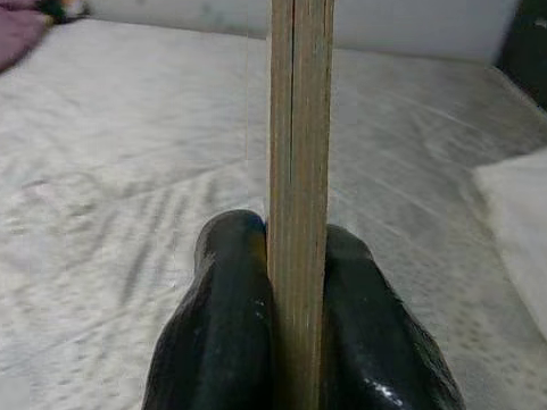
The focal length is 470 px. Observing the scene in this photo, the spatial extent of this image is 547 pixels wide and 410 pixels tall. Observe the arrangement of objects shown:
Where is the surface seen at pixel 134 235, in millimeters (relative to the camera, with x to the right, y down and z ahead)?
(-180, 40, 589)

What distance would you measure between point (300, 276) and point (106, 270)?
511mm

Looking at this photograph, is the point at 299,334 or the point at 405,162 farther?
the point at 405,162

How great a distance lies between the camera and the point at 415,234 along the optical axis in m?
0.670

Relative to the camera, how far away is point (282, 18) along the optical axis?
7.2cm

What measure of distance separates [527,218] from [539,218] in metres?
0.018

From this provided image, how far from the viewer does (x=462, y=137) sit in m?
0.953

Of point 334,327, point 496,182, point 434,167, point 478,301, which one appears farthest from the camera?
point 434,167

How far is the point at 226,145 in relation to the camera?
2.662ft

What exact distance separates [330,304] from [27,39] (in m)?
1.230

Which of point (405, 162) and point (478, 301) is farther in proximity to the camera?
point (405, 162)

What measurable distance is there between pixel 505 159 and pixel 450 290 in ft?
1.410

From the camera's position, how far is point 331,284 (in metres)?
0.072

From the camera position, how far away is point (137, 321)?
0.480 m

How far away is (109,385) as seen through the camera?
41.8cm

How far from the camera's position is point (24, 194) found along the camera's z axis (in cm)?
63.3

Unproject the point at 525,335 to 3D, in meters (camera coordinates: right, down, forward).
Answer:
(0.291, 0.151, 0.542)

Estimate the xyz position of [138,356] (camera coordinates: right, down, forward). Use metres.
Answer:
(-0.134, 0.150, 0.447)

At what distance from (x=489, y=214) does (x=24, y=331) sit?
0.619 metres

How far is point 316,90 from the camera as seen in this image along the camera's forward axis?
0.071 meters

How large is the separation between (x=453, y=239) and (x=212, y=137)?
17.06 inches

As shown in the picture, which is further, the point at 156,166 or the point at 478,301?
the point at 156,166

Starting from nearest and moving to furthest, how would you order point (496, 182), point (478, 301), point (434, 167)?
point (478, 301) < point (496, 182) < point (434, 167)
